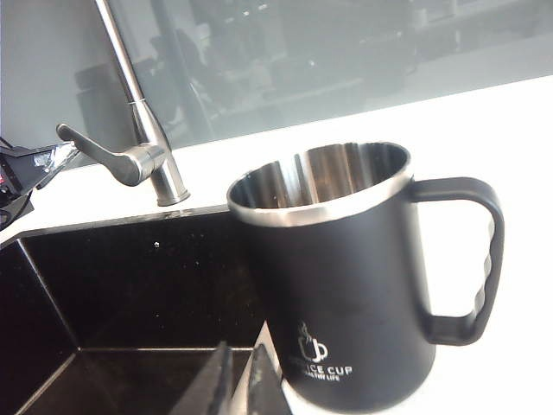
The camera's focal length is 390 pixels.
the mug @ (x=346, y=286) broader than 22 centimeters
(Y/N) N
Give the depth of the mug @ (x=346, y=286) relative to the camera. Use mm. roughly 153 millimeters
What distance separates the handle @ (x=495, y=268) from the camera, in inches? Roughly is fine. roughly 6 inches
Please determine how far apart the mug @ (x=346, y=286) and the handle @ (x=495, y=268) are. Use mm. roughly 58 millimeters
